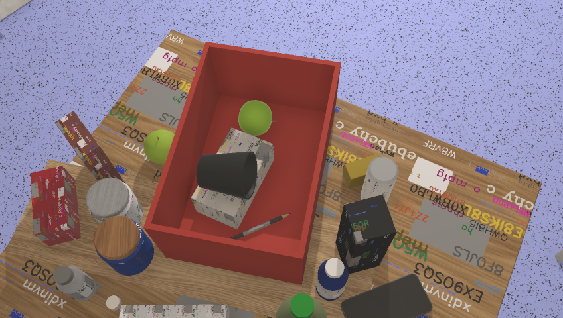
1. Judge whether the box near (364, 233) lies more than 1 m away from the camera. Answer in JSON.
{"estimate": false}
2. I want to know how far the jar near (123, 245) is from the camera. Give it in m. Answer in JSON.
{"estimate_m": 0.920}
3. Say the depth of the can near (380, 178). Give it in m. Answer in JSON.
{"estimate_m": 0.937}
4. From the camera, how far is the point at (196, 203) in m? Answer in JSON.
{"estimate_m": 1.005}
